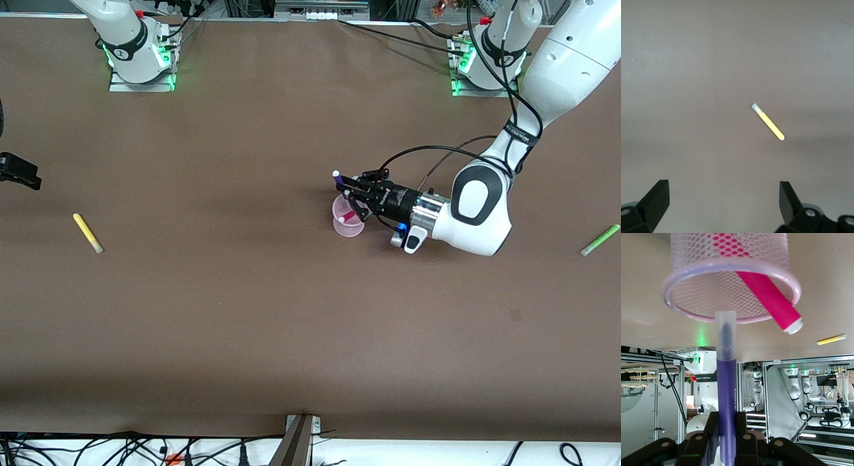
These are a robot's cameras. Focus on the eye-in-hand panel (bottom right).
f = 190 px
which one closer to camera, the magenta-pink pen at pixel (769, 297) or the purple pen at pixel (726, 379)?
The magenta-pink pen
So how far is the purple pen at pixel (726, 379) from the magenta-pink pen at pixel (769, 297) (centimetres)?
6.5 centimetres
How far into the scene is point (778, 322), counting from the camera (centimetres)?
12.3 centimetres
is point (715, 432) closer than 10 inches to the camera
Yes
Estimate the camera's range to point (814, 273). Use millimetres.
271 millimetres
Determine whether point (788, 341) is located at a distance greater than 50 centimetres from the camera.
Yes
